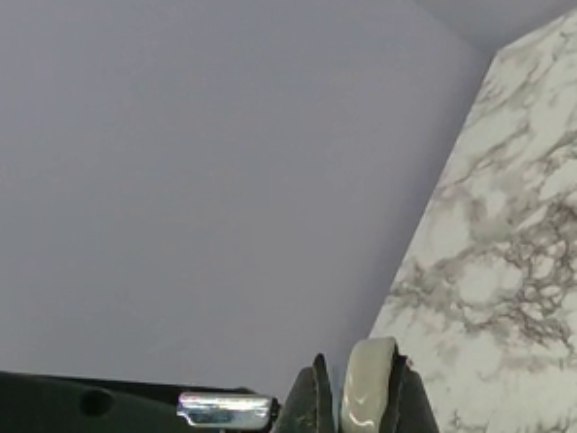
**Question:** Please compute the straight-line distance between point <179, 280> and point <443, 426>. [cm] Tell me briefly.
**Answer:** Roughly 35.1 centimeters.

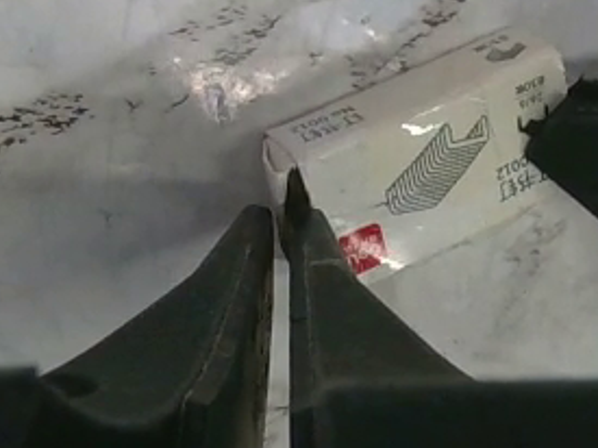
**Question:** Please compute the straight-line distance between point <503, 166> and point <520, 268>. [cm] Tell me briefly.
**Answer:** Roughly 4.2 centimeters.

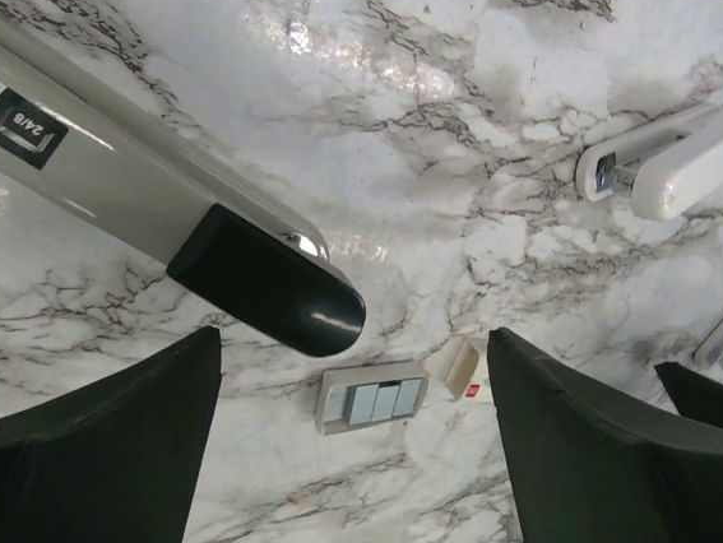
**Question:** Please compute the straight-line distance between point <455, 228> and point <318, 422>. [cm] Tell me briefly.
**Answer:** Roughly 11.7 centimeters.

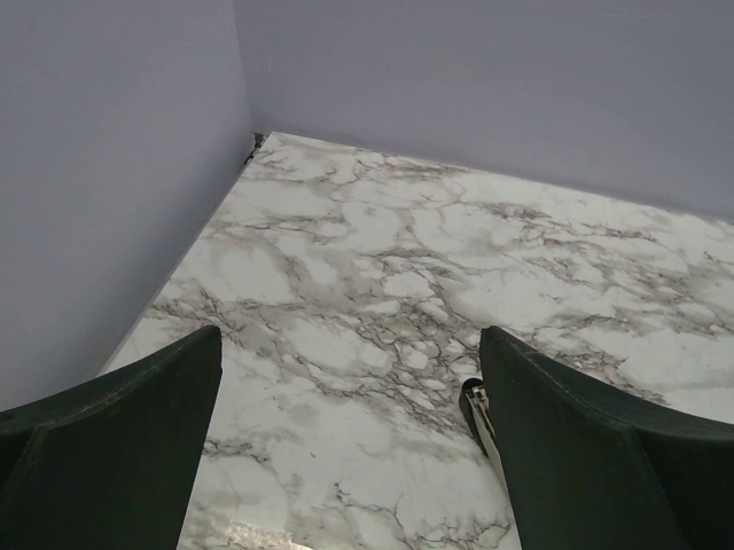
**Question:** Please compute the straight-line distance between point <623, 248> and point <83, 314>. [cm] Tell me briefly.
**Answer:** Roughly 63.9 centimeters.

